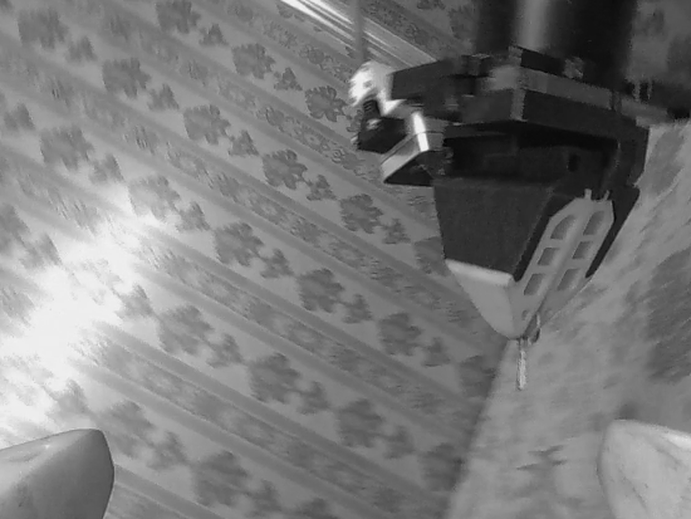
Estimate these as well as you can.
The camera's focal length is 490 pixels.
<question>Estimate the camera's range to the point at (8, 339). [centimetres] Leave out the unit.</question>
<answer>60.1</answer>
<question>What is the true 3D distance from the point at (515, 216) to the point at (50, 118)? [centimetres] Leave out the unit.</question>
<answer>73.2</answer>
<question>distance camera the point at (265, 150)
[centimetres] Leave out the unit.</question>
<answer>76.1</answer>
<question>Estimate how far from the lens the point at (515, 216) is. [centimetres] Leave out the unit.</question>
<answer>17.0</answer>
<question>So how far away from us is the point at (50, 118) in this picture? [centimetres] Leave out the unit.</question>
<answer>69.3</answer>
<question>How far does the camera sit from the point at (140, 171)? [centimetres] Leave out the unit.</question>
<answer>70.3</answer>
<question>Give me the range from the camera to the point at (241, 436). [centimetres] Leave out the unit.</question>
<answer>63.4</answer>
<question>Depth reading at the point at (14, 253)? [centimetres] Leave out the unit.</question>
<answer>63.2</answer>
